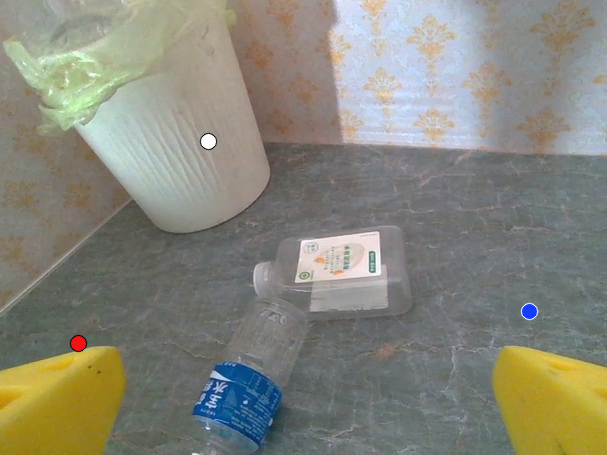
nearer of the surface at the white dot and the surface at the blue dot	the surface at the blue dot
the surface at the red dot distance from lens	18.1 inches
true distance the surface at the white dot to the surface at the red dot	12.0 inches
